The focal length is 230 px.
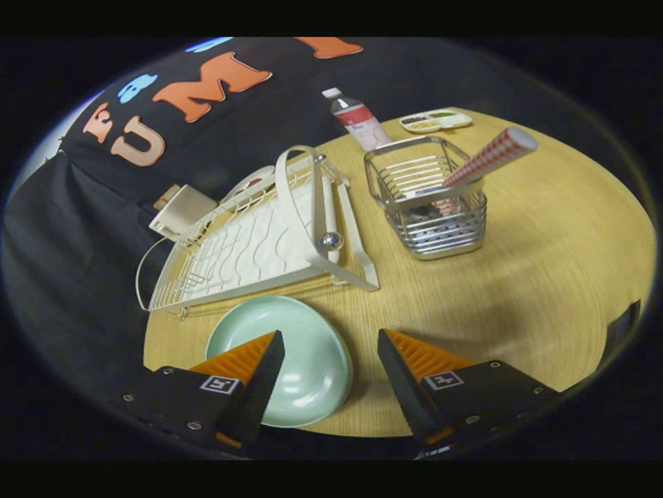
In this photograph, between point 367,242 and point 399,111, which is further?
point 399,111

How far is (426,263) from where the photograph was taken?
0.216 meters

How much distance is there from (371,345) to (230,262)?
1.024 ft

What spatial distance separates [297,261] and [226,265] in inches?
6.65

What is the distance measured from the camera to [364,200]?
1.059ft

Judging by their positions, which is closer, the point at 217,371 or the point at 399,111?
the point at 217,371

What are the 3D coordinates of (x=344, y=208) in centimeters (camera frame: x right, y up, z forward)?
(1.8, 6.3, 30.3)

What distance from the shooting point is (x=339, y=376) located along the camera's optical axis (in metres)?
0.174

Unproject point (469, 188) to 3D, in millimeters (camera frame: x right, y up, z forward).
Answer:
(96, 49, 131)

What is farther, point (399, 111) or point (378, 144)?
point (399, 111)

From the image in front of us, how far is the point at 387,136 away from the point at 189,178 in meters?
0.767

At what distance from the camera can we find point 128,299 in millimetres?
695

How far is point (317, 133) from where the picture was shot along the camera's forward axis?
622mm

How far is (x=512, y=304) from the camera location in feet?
0.473

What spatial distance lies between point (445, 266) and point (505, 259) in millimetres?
63

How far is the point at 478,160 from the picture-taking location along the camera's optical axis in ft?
0.344

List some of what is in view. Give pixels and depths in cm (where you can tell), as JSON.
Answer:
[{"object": "dish rack", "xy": [260, 242], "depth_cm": 38.2}, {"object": "wire basket", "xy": [432, 207]}, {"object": "plate", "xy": [300, 360], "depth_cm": 20.8}, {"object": "spoon", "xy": [488, 159]}, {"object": "desk", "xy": [529, 277]}]

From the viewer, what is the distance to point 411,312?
7.61 inches
